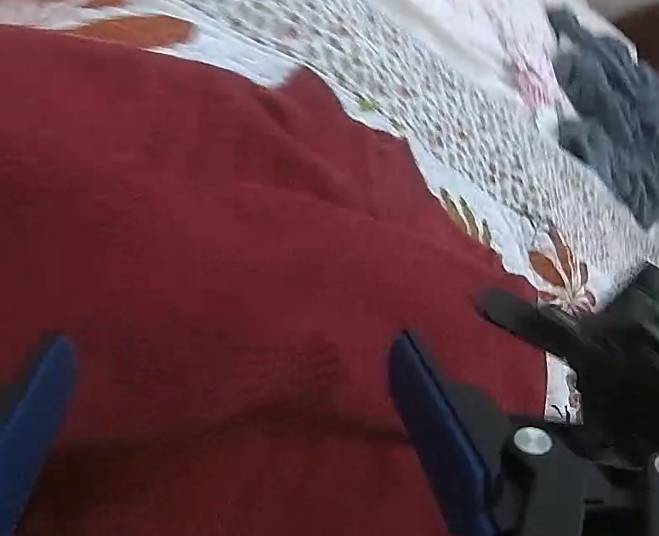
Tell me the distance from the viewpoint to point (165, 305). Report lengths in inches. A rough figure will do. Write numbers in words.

eight inches

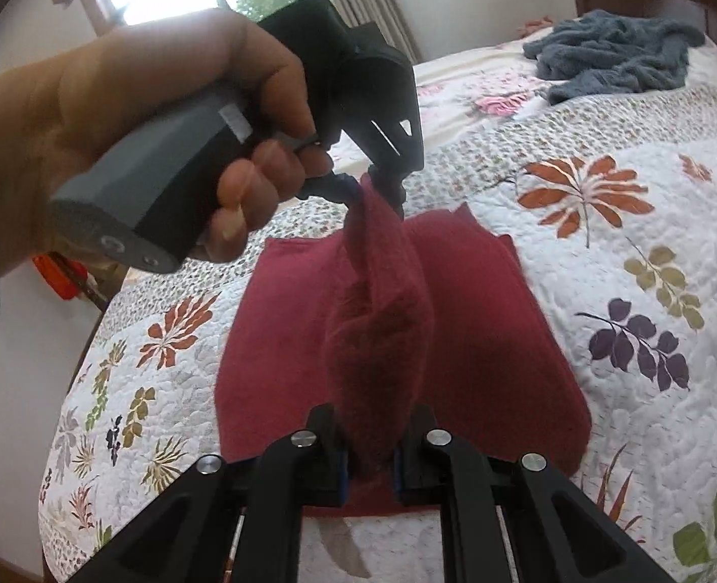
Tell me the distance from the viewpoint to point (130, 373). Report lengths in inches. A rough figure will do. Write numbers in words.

sixteen inches

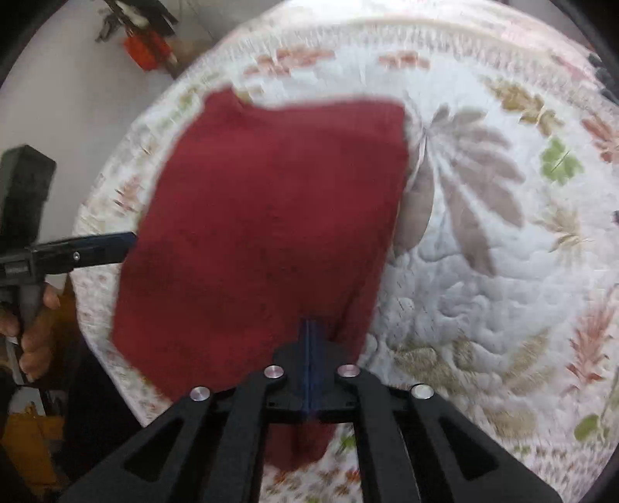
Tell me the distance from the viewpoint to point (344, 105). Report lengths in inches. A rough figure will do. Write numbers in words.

eight inches

